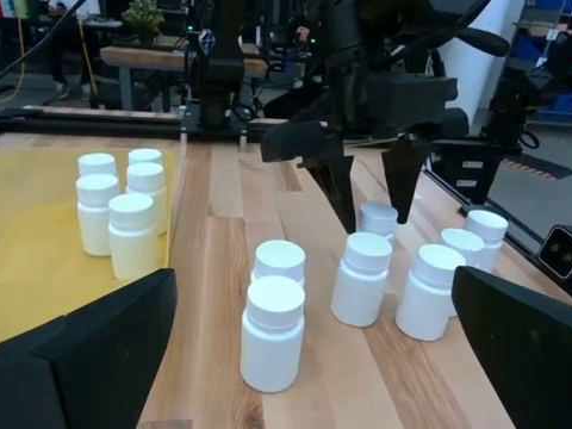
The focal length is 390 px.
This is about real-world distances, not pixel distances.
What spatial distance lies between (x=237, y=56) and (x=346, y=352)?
520mm

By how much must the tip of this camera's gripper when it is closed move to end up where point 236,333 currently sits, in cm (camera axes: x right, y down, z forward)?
(-4.8, 7.2, 19.0)

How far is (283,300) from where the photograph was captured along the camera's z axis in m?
0.231

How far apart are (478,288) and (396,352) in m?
0.226

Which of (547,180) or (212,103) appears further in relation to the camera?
(547,180)

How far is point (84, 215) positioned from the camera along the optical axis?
0.341 meters

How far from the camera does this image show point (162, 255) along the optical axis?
0.370m

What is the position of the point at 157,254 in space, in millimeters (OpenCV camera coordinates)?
(-114, 36, 341)

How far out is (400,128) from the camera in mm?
283

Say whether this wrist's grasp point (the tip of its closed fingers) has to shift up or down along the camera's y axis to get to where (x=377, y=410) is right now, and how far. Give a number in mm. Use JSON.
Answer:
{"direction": "down", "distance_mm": 109}

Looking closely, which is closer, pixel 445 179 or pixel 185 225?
pixel 185 225

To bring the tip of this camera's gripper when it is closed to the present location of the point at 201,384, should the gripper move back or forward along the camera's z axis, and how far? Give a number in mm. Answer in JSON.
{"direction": "forward", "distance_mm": 147}

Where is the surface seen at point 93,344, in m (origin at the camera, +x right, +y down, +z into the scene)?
(-0.035, 0.023, 0.068)

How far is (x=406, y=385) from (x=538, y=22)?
5.024 metres

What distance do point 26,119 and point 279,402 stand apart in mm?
717

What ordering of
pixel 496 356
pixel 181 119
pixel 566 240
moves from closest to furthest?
pixel 496 356
pixel 566 240
pixel 181 119

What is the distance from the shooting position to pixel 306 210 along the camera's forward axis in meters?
0.502

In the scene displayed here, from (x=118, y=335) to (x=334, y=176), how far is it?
0.873 ft

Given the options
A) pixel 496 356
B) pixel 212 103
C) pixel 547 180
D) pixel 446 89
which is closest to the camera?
pixel 496 356

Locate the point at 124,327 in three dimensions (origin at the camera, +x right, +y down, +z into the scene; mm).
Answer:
(-33, 23, 78)

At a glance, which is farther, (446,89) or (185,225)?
(185,225)

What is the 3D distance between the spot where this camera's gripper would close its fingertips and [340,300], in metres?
0.218

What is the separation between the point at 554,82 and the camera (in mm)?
675

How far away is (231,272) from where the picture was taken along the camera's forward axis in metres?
0.368

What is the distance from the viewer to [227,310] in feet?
1.056

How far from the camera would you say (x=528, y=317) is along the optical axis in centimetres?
7.7

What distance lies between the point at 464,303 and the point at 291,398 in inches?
7.36
